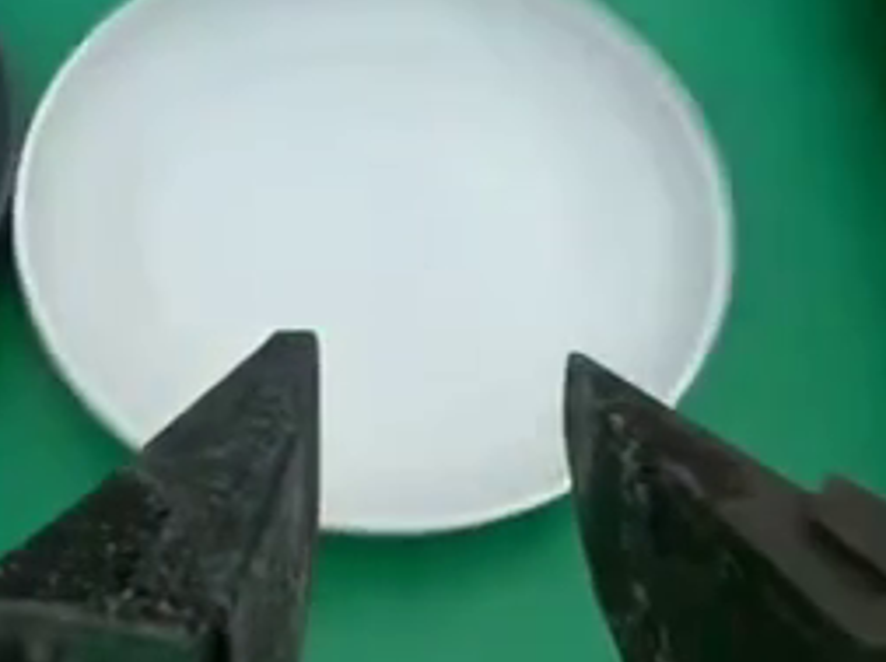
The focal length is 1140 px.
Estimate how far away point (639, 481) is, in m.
0.083
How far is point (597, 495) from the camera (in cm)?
9.3
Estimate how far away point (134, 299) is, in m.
0.302
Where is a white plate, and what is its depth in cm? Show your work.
Location: (372, 218)
Endpoints: (51, 85), (701, 364)
Apparent span = √((701 − 51)² + (364 − 85)²) = 707 px
True span ≈ 18.9 cm
Distance from the camera = focal length × true span ÷ apparent span = 1140 × 18.9 ÷ 707 = 30.5 cm
